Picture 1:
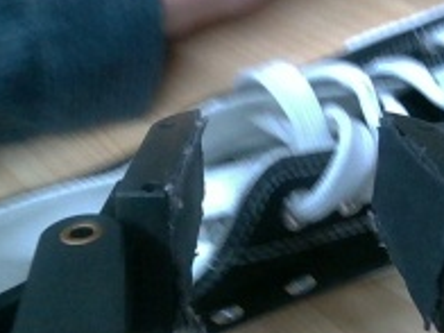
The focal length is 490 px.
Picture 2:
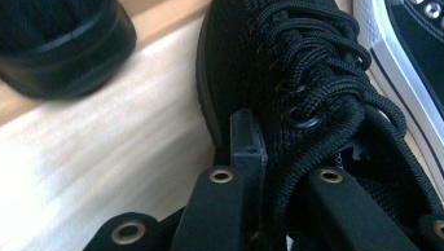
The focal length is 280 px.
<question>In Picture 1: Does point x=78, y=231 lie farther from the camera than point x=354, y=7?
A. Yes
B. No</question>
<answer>B</answer>
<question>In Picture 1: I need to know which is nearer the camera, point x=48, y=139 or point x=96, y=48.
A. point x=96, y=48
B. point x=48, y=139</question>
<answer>A</answer>
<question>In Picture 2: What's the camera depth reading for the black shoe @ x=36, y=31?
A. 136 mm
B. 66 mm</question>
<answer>A</answer>
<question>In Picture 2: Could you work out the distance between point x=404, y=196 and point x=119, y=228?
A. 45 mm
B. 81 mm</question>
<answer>B</answer>
